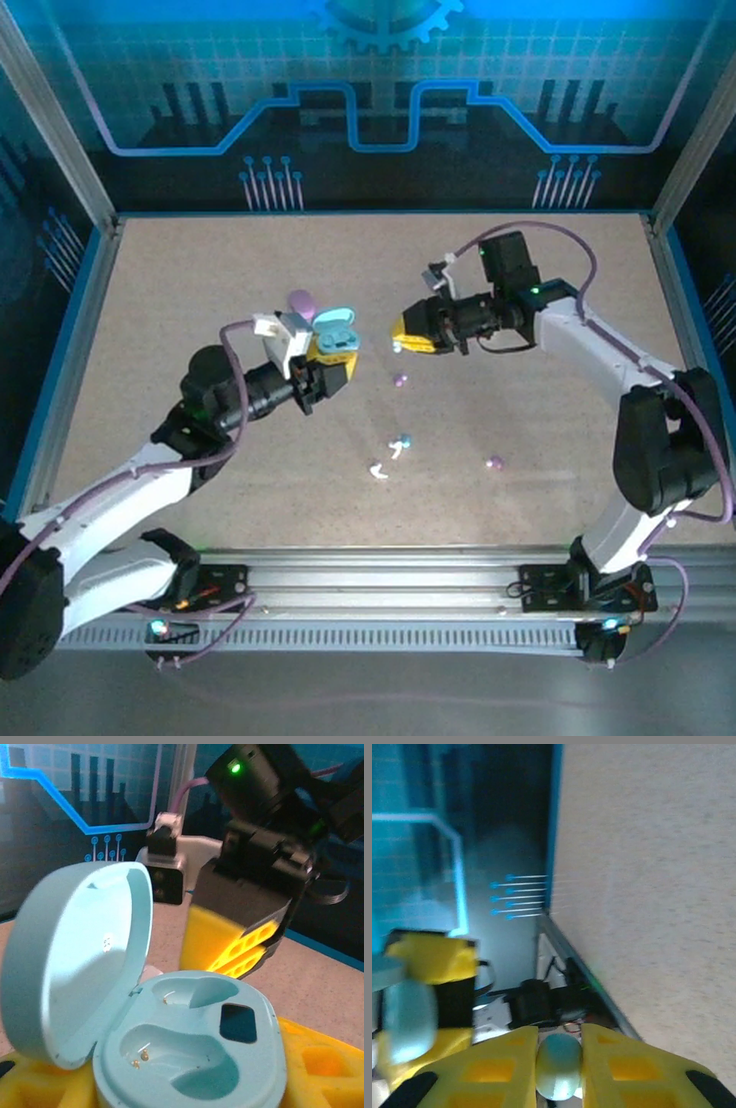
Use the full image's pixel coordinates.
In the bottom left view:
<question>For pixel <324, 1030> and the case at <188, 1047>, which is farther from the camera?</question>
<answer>Pixel <324, 1030>.</answer>
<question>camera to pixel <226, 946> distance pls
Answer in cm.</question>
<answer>15.9 cm.</answer>
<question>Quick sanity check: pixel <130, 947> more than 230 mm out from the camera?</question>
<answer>No.</answer>
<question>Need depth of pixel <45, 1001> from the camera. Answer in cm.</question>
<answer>4.6 cm.</answer>
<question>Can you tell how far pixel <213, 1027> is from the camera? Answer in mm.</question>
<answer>65 mm.</answer>
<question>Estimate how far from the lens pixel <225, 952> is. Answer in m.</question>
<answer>0.162 m.</answer>
